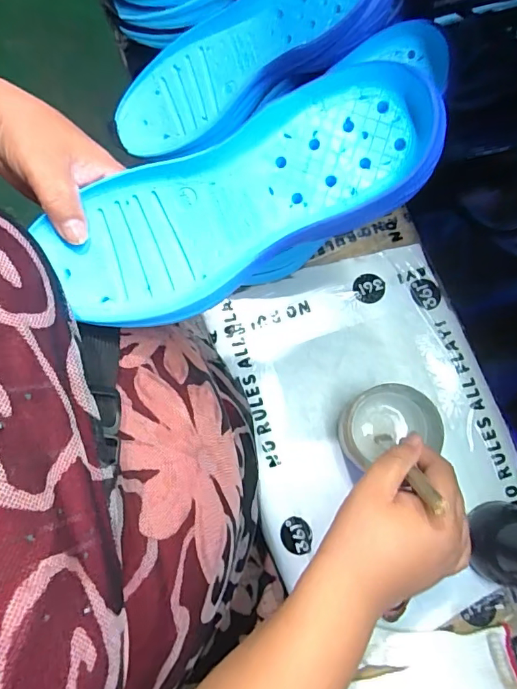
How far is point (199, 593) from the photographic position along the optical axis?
0.291m

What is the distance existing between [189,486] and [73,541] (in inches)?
4.15

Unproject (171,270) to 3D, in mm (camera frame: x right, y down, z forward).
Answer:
(-55, -46, 292)

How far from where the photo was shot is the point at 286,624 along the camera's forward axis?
28.2 cm

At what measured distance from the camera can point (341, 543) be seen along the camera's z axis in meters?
0.301

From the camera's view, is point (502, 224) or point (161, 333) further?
point (502, 224)

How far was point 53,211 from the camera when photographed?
282mm

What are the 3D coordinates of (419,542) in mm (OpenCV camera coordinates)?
(101, 125, 292)

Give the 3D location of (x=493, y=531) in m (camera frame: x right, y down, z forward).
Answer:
(0.209, 0.166, 0.413)

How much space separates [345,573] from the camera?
290 millimetres

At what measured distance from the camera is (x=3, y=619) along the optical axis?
15.8 cm

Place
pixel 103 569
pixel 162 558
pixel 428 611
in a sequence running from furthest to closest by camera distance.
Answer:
pixel 428 611 > pixel 162 558 > pixel 103 569

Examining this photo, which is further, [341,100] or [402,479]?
[402,479]

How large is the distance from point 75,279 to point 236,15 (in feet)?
0.930

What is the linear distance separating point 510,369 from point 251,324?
29.5 cm

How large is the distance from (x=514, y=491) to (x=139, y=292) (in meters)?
0.389

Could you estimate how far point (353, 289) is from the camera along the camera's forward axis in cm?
48.4

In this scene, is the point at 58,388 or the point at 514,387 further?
the point at 514,387

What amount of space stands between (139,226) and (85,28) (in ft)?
6.040

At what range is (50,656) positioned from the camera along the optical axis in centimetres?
17.0

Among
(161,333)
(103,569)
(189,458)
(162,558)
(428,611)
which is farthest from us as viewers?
(428,611)

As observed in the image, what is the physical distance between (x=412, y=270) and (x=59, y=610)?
42.9cm

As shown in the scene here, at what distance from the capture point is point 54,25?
1.736 m
